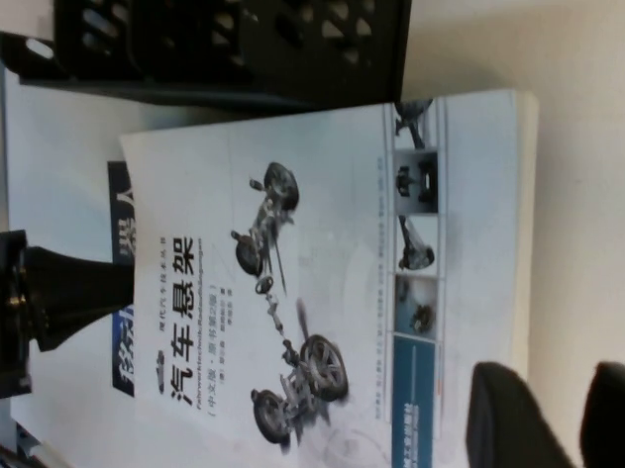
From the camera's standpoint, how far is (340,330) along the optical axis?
1.028 ft

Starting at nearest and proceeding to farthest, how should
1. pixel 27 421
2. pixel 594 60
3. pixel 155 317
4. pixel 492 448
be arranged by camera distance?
pixel 492 448
pixel 594 60
pixel 155 317
pixel 27 421

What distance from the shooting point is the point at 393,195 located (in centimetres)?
28.7

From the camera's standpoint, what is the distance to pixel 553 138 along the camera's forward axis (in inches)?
11.12

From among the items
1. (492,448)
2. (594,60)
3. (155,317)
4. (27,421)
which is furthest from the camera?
(27,421)

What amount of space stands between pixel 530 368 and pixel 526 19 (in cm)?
16.7

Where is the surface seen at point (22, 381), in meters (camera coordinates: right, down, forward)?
(-0.175, 0.089, 0.364)

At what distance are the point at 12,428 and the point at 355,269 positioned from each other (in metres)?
0.582

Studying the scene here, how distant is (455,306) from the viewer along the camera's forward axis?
0.887 feet

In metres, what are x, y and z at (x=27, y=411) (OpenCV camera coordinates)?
(-0.313, 0.195, 0.661)

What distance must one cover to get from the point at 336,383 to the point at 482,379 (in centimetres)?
21.7

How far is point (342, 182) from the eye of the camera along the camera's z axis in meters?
0.307

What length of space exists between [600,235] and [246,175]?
0.192m

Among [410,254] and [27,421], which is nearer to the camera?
[410,254]

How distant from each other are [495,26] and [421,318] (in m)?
0.150

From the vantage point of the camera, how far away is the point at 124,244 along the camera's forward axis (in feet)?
1.614

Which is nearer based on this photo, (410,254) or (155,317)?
(410,254)

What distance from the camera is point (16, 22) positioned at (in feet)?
1.155

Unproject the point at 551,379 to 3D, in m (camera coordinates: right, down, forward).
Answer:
(0.111, 0.068, 0.281)

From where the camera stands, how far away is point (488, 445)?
0.293 ft

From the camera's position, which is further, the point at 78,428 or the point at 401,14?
the point at 78,428

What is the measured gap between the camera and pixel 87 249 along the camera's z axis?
22.42 inches

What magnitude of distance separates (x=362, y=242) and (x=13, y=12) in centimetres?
24.2
